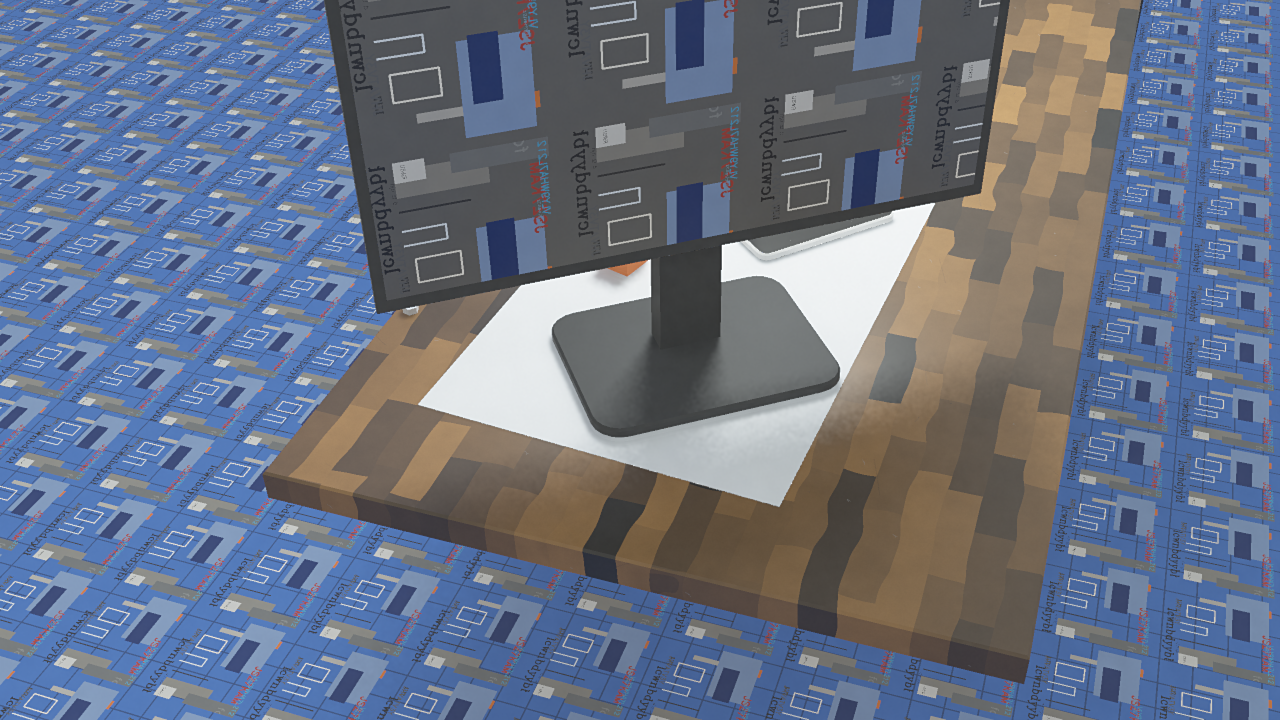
[request] How much is the distance from the surface at <650, 225> to the monitor near <653, 165> in millimetres? No need to be exact. Number only.
[reply] 54
[request] Verify: the monitor near <653, 165> has smaller depth from the camera than the surface at <1084, 2>. Reply YES or NO.
[reply] YES
[request] What's the as-the-crow-flies distance from the surface at <748, 159> to the surface at <626, 225> in millimetres? No need to be exact. Number only.
[reply] 110
[request] Depth of the surface at <764, 362> from the viewer in millimetres? No need to be exact. Number only.
[reply] 1200
[request] In this picture, how far from the camera is the surface at <994, 164> in millimetres? No need to be exact. Number only.
[reply] 1472
[request] Distance from the surface at <994, 164> to the surface at <764, 362> in millimetres? No need to be exact. Number only.
[reply] 431
